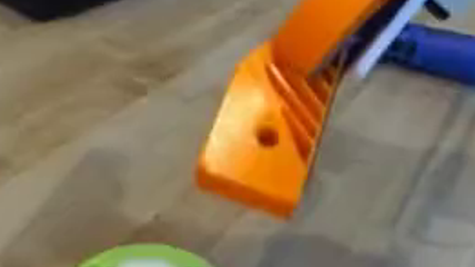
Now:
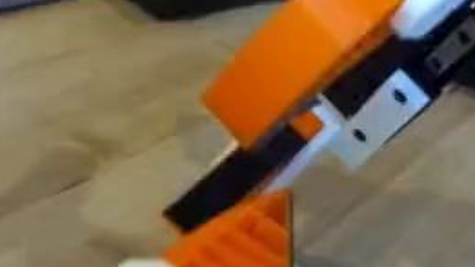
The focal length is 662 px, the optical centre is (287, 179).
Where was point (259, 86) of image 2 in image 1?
moved
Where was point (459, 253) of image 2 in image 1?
[371, 223]
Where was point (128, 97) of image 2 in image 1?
[9, 108]
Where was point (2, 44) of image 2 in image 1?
out of view
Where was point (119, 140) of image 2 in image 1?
[4, 156]
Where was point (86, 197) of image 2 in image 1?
out of view
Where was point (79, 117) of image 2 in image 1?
out of view
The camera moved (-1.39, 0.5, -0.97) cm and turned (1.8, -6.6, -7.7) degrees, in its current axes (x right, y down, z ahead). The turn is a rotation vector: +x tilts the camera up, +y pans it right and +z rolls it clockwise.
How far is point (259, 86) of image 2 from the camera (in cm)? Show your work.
Same point in image 1: it moved, so can't triangulate
Depth by eye ≈ 18.4 cm
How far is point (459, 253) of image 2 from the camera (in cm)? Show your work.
Same point in image 1: (371, 223)
Lens distortion: small
Without the rotation = (371, 223) rotated by (-1.8, 6.6, 7.7) degrees = (442, 261)
Parallax in x = 442 - 459 = -17 px
Pixels from centre = 442 - 287 = 155 px
Depth = (focal length · move right - pixels from centre · move ahead) / parallax = (662 · (-1.39) - 155 · (-0.97)) / (-17) = (-920.18 - (-150.35)) / (-17) = -769.83 / (-17) = 45.3 cm
